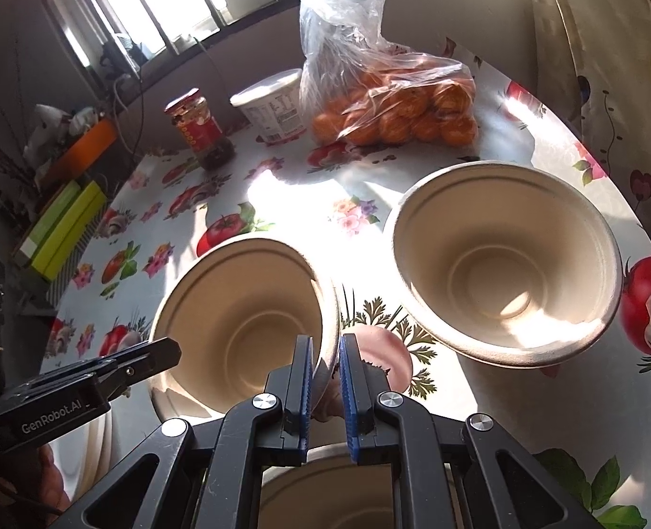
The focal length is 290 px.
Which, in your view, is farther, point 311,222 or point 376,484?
point 311,222

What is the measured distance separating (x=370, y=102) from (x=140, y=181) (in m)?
0.536

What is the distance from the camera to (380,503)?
0.107 metres

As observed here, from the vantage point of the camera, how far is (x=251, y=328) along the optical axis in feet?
0.660

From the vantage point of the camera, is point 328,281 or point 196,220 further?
point 196,220

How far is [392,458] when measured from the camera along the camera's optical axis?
6.7cm

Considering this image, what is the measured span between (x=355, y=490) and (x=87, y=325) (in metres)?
0.420

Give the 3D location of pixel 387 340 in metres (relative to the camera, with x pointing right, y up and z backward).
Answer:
(0.038, -0.046, -0.170)

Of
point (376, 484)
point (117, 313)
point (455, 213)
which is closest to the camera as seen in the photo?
point (376, 484)

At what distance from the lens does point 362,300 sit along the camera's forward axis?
0.194 meters

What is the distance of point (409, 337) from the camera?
16.6 cm

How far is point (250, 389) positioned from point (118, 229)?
1.621 feet

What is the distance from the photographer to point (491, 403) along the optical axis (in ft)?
0.404

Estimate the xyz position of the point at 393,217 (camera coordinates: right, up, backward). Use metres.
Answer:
(0.037, 0.026, -0.154)

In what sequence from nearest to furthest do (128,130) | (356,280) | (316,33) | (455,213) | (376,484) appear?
(376,484) → (455,213) → (356,280) → (316,33) → (128,130)

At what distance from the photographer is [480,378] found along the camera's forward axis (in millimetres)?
134

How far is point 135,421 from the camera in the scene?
190 millimetres

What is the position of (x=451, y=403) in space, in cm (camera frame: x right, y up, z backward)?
(6.7, -7.3, -13.3)

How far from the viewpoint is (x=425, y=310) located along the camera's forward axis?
0.378 ft

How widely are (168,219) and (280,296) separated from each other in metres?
0.304

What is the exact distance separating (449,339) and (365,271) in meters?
0.109

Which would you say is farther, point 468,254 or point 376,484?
point 468,254

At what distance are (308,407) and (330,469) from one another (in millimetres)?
51
